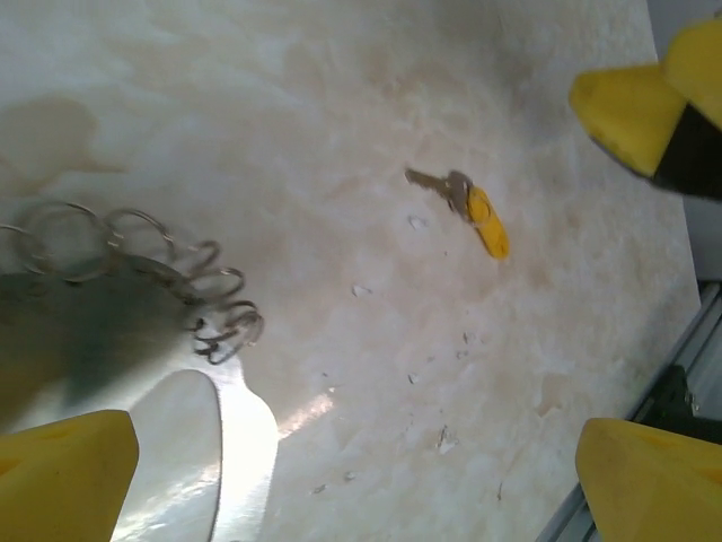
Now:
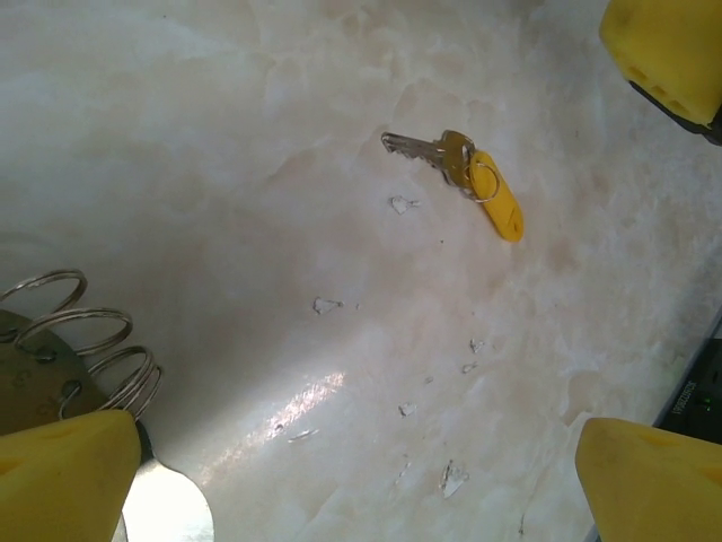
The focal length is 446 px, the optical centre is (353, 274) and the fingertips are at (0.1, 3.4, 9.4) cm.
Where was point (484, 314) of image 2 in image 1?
[475, 314]
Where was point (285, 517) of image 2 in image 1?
[326, 443]
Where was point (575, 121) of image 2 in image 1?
[553, 170]
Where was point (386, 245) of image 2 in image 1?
[404, 251]
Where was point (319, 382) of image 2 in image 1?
[353, 347]
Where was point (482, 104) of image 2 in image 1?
[479, 152]
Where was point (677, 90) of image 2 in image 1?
[628, 147]
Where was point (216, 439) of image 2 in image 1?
[282, 377]
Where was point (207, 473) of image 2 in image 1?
[276, 400]
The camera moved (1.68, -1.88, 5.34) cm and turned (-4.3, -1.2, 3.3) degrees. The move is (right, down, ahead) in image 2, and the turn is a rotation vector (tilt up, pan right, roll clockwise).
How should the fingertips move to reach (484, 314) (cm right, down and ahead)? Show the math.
Same point in image 1: (475, 314)
Lens distortion: small
With the camera's turn undone = (475, 314) rotated by (4.3, 1.2, -3.3) degrees = (486, 273)
Disparity in y = 273 − 314 = -41 px
Pixels from centre = 273 − 274 = -1 px
Depth = (focal length × move down − pixels from centre × move ahead) / disparity = (446 × (-1.88) − (-1) × 5.34) / (-41) = (-838.48 − (-5.34)) / (-41) = -833.14 / (-41) = 20.3 cm
Right of the camera = (x − centre x) × depth / focal length = (484 − 353) × 20.3 / 446 = 6.0 cm
Down from the camera = (y − centre y) × depth / focal length = (314 − 274) × 20.3 / 446 = 1.8 cm
From the fingertips = (right, down, depth) − fingertips = (6.0, 1.8, 20.3) − (0.1, 3.4, 9.4) = (5.9, -1.6, 10.9) cm
Between the fingers? no
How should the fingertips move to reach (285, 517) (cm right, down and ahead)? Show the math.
Same point in image 1: (326, 443)
Lens distortion: small
With the camera's turn undone = (326, 443) rotated by (4.3, 1.2, -3.3) degrees = (344, 407)
Disparity in y = 407 − 517 = -110 px
Pixels from centre = 407 − 274 = 133 px
Depth = (focal length × move down − pixels from centre × move ahead) / disparity = (446 × (-1.88) − 133 × 5.34) / (-110) = (-838.48 − 710.22) / (-110) = -1548.7 / (-110) = 14.1 cm
Right of the camera = (x − centre x) × depth / focal length = (285 − 353) × 14.1 / 446 = -2.1 cm
Down from the camera = (y − centre y) × depth / focal length = (517 − 274) × 14.1 / 446 = 7.7 cm
From the fingertips = (right, down, depth) − fingertips = (-2.1, 7.7, 14.1) − (0.1, 3.4, 9.4) = (-2.2, 4.3, 4.7) cm
Between the fingers? no
